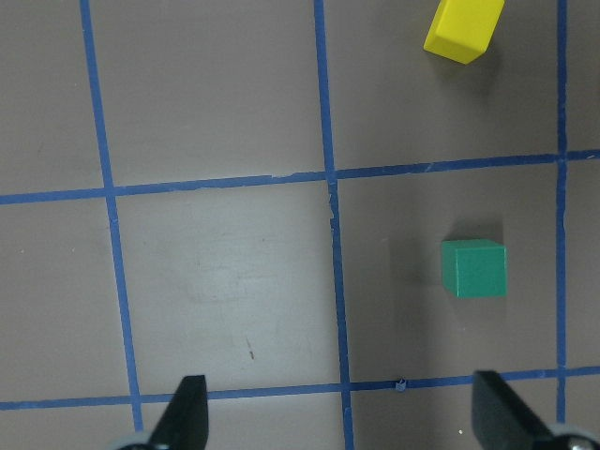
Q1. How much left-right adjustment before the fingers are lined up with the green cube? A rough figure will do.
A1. Right by 15 cm

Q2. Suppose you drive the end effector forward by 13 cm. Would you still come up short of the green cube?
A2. Yes

